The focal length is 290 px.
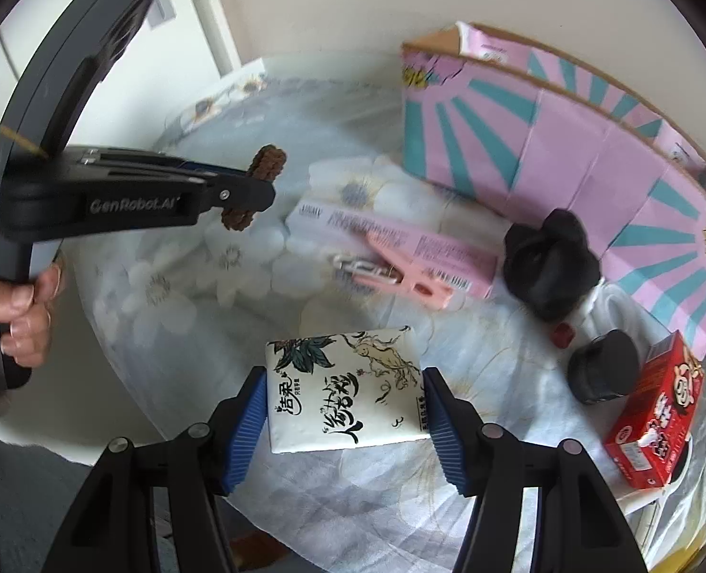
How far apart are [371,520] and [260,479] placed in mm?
58

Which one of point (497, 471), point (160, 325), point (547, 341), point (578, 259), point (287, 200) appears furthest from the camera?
point (287, 200)

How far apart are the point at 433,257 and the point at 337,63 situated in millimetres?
336

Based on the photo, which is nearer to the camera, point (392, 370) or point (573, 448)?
point (573, 448)

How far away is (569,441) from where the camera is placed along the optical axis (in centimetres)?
6.2

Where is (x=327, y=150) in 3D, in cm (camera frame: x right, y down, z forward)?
(-2.2, -12.1, 24.0)

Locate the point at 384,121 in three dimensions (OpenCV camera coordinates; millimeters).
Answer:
(32, -166, 259)

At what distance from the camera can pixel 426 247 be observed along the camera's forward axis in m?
0.160

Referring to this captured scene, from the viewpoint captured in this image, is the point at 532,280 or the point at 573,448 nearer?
the point at 573,448

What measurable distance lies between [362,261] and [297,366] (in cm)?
7.4

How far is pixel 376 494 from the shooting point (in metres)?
0.109

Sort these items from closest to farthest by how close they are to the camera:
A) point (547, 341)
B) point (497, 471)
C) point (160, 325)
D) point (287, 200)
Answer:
point (497, 471), point (547, 341), point (160, 325), point (287, 200)

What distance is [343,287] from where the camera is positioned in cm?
16.8

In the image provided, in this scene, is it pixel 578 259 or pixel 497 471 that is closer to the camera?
pixel 497 471

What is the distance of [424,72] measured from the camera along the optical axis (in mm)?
133

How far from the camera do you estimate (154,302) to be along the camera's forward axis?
0.179 m

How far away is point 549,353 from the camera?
0.132 meters

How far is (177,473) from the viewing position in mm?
51

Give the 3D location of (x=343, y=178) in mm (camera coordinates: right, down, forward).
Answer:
(-7, -84, 216)

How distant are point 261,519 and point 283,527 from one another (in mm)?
12

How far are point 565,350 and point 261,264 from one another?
0.192 meters

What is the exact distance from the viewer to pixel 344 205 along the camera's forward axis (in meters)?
0.201

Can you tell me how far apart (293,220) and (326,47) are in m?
0.314
